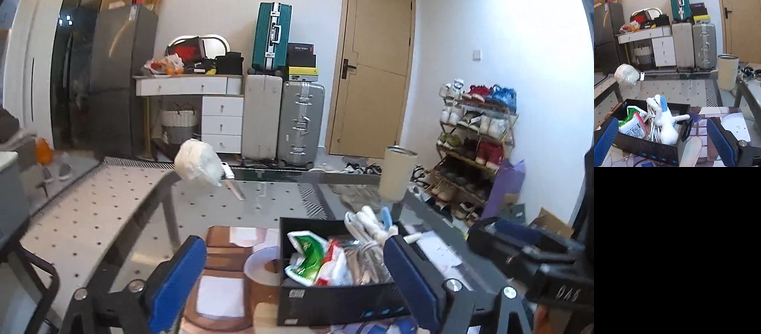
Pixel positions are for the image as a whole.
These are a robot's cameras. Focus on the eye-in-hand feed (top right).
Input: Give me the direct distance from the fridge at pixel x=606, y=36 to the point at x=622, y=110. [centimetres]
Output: ~207.5 centimetres
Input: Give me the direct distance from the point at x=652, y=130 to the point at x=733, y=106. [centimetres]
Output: ~26.3 centimetres
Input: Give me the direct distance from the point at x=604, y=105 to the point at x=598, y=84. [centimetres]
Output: ~165.0 centimetres
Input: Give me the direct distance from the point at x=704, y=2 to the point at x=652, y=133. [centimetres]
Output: ~225.5 centimetres
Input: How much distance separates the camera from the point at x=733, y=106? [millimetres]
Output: ~352 millimetres
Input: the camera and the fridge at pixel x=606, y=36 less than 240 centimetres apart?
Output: Yep
